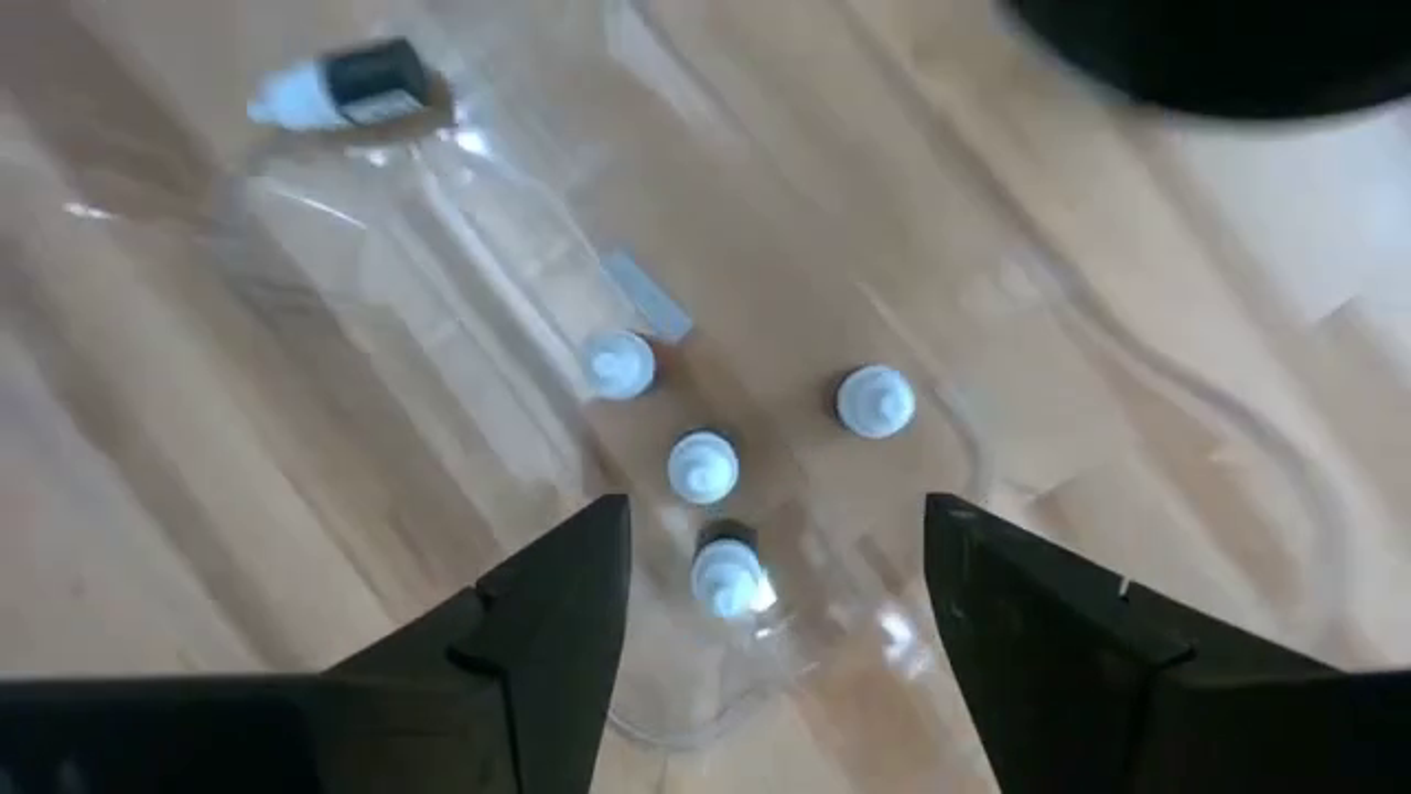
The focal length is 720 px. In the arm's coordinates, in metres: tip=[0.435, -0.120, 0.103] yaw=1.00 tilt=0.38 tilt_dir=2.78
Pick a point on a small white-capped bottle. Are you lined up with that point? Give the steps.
Small white-capped bottle: at (702, 462)
Where the gripper would land: (780, 464)
Gap right in the image ≈ -0.019 m
Gap up in the image ≈ 0.004 m
Image right, in the arm's axes = (cos(yaw), sin(yaw)) = (cos(1.00), sin(1.00)) = (0.540, 0.841)
Image up, in the arm's axes = (-sin(yaw), cos(yaw)) = (-0.841, 0.540)
Move = gap right × image right + gap up × image up = -0.019 × (0.540, 0.841) + 0.004 × (-0.841, 0.540) = (-0.014, -0.014) m
Goal = tip + move = (0.435, -0.120) + (-0.014, -0.014) = (0.421, -0.134) m
Distance to move = √((-0.014)² + (-0.014)²) = 0.01980 m
Lined up (within 0.02 m)? 0.01980 < 0.02, so yes
